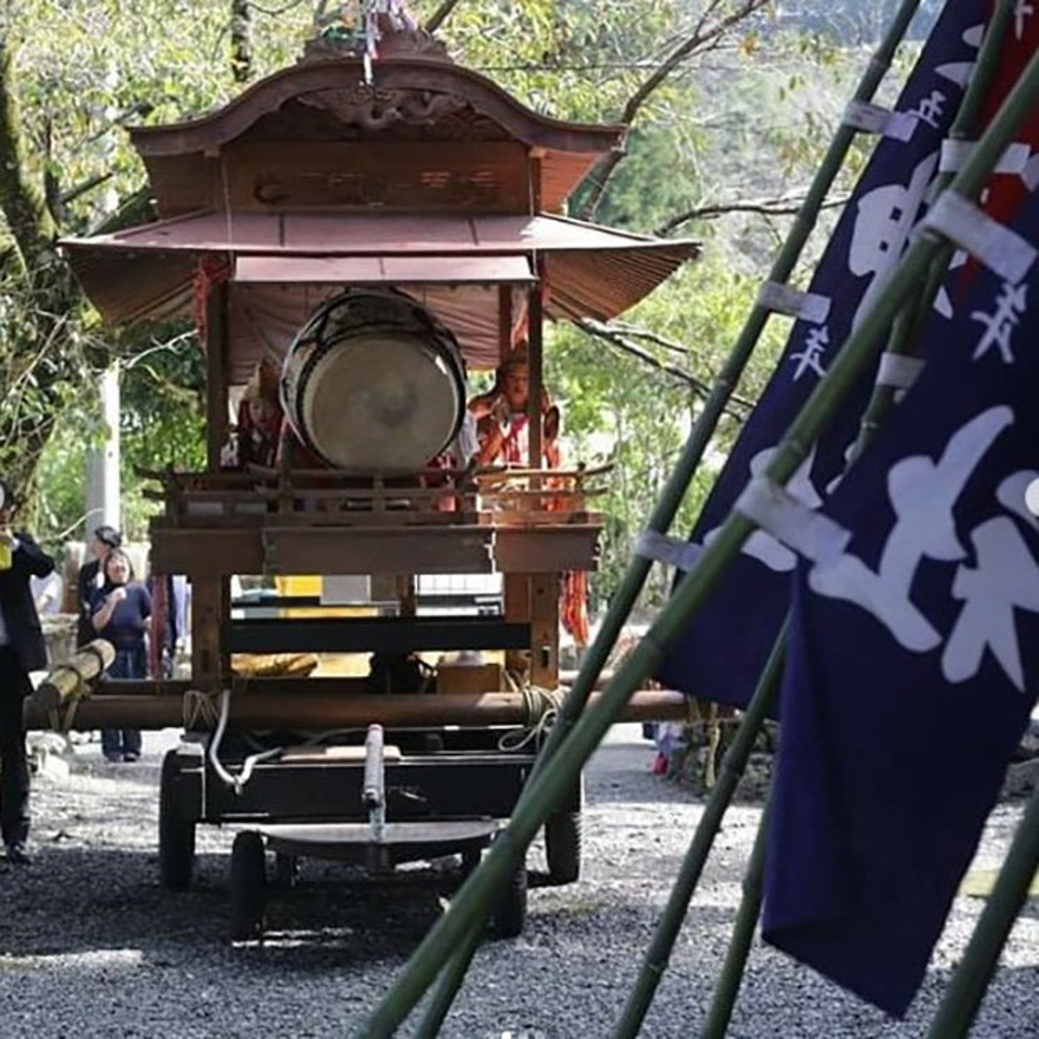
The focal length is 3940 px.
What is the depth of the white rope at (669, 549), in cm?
667.4
